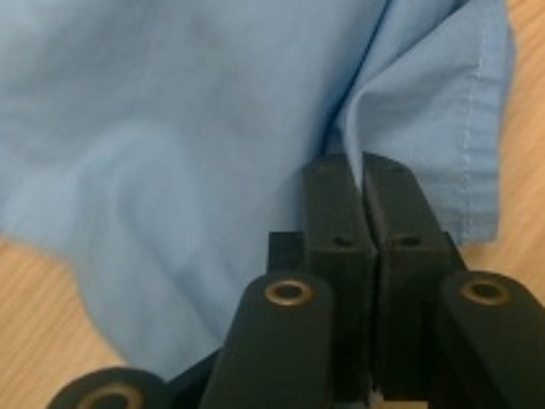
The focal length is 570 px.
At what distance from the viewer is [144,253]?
0.371 ft

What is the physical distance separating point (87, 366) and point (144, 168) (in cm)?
4.1

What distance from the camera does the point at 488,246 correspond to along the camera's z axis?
0.112 m

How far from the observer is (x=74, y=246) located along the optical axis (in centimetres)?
11.7

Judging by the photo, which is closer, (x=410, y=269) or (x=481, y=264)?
(x=410, y=269)

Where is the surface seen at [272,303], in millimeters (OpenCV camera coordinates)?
(0, 12, 72)

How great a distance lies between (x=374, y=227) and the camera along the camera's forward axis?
87 mm

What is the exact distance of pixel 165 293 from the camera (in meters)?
0.109

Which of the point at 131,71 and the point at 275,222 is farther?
the point at 131,71

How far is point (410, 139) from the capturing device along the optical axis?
0.115m

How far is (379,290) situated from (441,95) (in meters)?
0.055

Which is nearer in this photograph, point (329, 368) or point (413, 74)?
point (329, 368)

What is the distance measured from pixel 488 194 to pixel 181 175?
0.205 feet

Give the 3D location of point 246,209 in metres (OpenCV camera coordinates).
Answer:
(-0.005, 0.001, 0.111)

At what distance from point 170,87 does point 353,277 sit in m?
0.069

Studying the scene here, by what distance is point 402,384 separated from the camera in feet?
0.261

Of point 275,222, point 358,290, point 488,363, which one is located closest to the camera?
point 488,363

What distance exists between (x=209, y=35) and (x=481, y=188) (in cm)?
6.7

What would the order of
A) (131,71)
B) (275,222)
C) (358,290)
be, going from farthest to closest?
(131,71)
(275,222)
(358,290)

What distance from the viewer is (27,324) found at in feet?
0.432

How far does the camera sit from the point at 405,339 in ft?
0.258

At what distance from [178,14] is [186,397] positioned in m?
0.091

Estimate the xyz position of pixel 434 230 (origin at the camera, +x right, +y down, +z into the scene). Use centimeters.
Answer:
(2.3, 0.4, 8.0)
